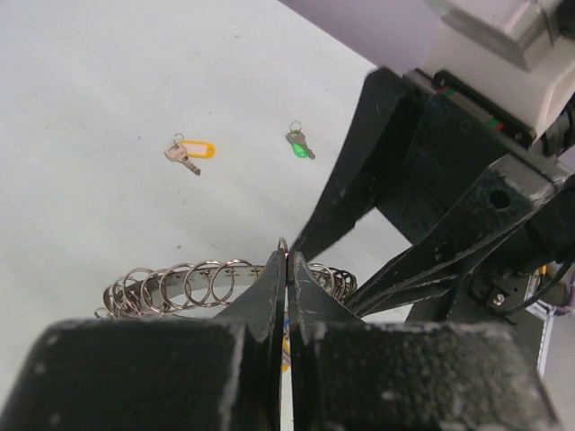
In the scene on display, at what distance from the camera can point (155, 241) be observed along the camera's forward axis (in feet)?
1.23

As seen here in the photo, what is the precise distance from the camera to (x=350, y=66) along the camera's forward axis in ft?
2.14

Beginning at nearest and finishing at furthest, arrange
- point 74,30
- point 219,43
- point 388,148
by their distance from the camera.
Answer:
point 388,148 < point 74,30 < point 219,43

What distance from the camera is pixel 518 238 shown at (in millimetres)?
448

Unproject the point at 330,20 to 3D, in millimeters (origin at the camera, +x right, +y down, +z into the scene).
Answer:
(85, -425, 747)

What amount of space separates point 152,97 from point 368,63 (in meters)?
0.42

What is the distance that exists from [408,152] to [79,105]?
0.43m

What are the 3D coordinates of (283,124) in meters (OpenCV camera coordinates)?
(-0.011, -0.139, 0.520)

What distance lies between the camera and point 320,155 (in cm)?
50.6

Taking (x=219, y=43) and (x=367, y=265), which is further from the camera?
(x=219, y=43)

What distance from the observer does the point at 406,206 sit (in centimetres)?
19.6

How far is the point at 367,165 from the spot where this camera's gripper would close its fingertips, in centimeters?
6.9

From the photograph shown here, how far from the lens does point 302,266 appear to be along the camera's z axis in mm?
125

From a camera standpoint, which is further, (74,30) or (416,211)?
(74,30)

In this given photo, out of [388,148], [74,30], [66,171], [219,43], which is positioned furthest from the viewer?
[219,43]

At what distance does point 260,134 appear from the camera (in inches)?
19.57

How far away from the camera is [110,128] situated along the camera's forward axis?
43.2 centimetres

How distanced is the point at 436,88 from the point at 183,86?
1.418 ft

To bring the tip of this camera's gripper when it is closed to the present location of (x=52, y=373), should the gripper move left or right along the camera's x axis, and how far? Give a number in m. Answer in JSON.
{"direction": "left", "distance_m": 0.020}

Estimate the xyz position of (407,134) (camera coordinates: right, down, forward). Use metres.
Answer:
(0.058, -0.042, 0.173)

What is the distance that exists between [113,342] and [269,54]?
0.64 m

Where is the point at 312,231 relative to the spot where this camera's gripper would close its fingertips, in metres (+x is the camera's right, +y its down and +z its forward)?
(0.014, -0.010, 0.051)

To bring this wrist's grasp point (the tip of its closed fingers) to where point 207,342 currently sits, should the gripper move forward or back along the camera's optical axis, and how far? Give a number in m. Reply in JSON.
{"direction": "back", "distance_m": 0.116}

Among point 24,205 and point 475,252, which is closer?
point 475,252

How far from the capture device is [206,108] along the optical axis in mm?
495

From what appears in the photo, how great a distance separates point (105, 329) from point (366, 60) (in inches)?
29.05

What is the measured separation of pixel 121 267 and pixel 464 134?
327 mm
